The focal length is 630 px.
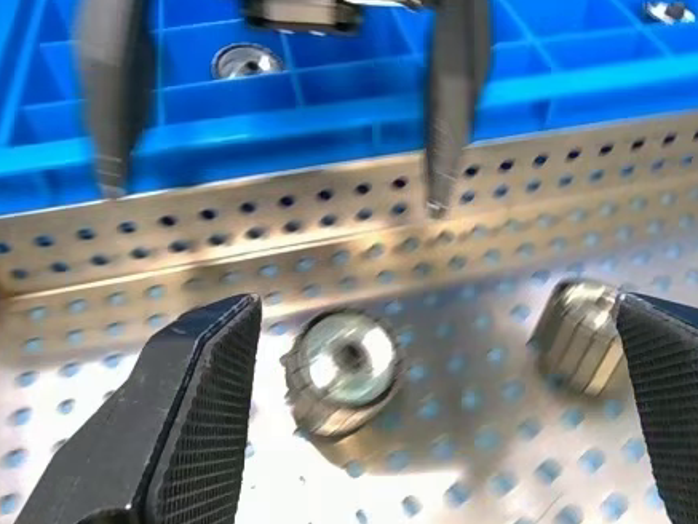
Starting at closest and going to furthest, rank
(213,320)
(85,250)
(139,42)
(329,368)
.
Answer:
(213,320) → (139,42) → (329,368) → (85,250)

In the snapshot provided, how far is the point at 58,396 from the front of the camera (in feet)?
0.71

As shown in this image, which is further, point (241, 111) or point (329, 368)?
point (241, 111)

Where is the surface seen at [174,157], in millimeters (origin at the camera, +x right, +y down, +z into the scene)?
(-60, -36, 215)

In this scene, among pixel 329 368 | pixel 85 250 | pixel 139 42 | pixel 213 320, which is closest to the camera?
pixel 213 320

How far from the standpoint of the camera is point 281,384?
0.21 meters

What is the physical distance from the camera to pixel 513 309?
0.23 m

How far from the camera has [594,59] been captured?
0.966 ft

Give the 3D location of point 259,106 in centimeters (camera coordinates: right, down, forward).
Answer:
(-3.9, -6.8, 27.5)

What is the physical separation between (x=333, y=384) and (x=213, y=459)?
110 mm

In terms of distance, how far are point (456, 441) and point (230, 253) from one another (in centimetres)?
11.2

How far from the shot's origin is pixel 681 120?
249 millimetres

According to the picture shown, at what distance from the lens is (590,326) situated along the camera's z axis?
19.1 centimetres

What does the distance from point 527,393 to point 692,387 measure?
135 millimetres

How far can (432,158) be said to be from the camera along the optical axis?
0.16 metres

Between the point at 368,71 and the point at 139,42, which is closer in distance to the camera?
the point at 139,42

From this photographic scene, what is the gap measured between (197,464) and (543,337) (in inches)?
6.18

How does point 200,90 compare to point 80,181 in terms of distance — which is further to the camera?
point 200,90

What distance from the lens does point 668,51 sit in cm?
28.1

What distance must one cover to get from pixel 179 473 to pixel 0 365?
189mm

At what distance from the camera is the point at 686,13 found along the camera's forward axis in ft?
1.06

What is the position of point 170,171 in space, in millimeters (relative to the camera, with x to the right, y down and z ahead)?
(-62, -31, 219)
